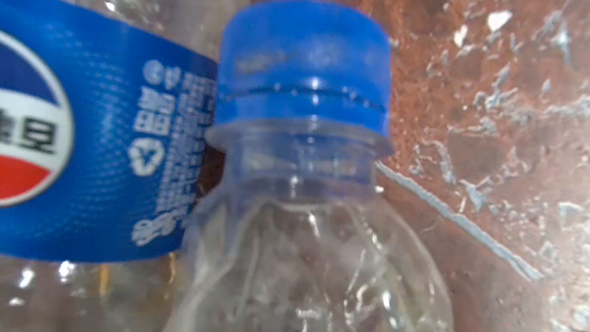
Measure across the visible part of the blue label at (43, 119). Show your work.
Real size ≈ 4.1 cm
Endpoints: (12, 254), (70, 4)
Size in pixels = √((70 − 12)² + (254 − 4)²) = 257 px
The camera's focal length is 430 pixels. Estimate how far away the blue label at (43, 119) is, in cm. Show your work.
Distance from the camera = focal length × real size / size in pixels = 430 × 4.1 / 257 = 6.9 cm
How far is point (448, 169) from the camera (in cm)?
10.7
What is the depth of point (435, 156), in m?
0.108
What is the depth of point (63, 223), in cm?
7.6
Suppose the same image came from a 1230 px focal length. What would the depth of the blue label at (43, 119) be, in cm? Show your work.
Distance from the camera = focal length × real size / size in pixels = 1230 × 4.1 / 257 = 19.6 cm
